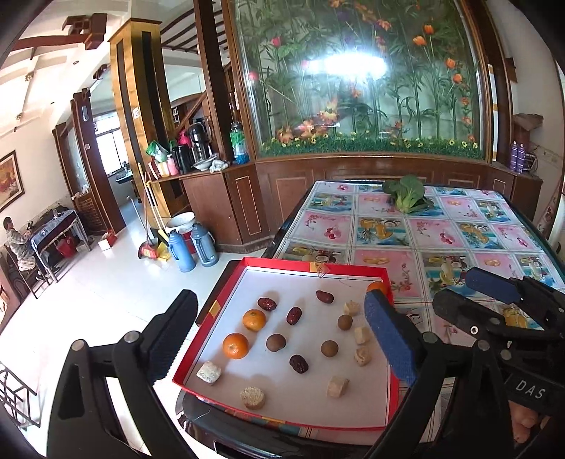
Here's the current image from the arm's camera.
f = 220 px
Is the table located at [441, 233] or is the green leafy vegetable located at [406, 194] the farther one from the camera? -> The green leafy vegetable
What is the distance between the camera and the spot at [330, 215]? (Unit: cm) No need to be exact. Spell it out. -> Fifty-eight centimetres
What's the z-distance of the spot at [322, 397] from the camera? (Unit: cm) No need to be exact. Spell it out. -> Twenty centimetres
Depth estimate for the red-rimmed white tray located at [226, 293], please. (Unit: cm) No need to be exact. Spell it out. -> Thirty-five centimetres
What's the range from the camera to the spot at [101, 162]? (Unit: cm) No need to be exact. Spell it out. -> Two hundred forty-two centimetres
